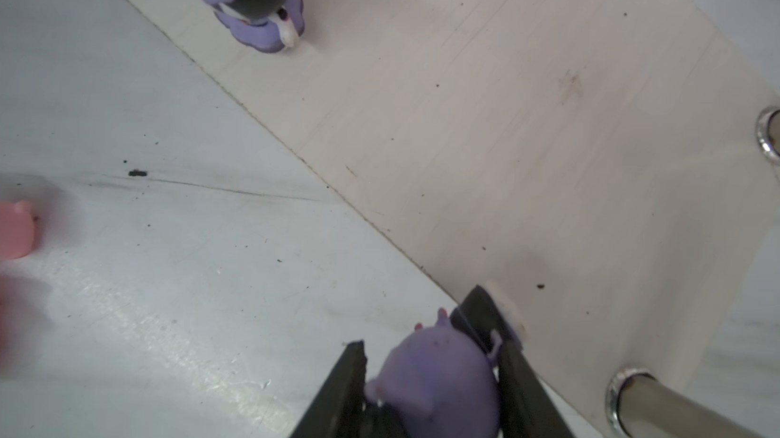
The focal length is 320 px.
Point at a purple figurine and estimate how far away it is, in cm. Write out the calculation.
Location: (435, 380)
Edges: (364, 389), (499, 395)
Size in the image = sqrt((499 - 364)^2 + (395 - 389)^2) = 135 px
Actual size: about 3.5 cm
Distance from the camera = focal length * actual size / size in the image = 320 * 3.5 / 135 = 8.3 cm
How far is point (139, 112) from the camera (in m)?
0.176
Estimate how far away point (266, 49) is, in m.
0.122
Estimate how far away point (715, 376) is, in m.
0.230
